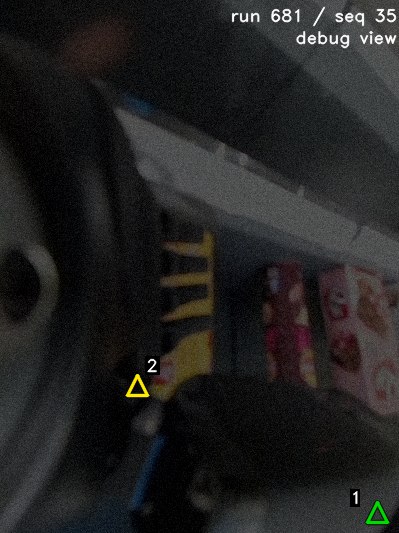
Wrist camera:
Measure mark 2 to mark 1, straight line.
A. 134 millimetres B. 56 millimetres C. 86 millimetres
C
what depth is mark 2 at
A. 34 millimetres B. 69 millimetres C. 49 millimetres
B
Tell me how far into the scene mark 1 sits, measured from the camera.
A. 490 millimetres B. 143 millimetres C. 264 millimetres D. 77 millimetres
D
